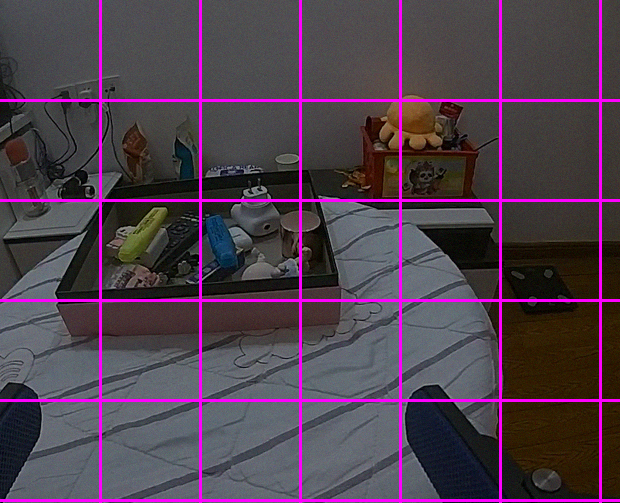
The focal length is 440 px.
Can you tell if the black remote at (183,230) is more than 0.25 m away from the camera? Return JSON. {"estimate": true}
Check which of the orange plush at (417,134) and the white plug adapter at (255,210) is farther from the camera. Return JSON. {"estimate": "orange plush"}
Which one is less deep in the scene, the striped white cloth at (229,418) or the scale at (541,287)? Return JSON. {"estimate": "striped white cloth"}
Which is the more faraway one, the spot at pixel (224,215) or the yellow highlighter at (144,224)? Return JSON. {"estimate": "spot at pixel (224,215)"}
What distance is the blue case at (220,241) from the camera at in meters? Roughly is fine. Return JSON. {"estimate_m": 0.5}
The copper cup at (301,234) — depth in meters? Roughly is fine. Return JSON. {"estimate_m": 0.5}
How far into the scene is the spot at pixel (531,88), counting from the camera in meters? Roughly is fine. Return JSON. {"estimate_m": 1.3}
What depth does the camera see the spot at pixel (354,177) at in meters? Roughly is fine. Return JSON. {"estimate_m": 1.4}
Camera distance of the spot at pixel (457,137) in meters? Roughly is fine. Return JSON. {"estimate_m": 1.3}
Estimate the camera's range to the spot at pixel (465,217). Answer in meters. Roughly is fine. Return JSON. {"estimate_m": 1.2}
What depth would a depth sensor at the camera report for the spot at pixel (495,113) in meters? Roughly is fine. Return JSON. {"estimate_m": 1.4}
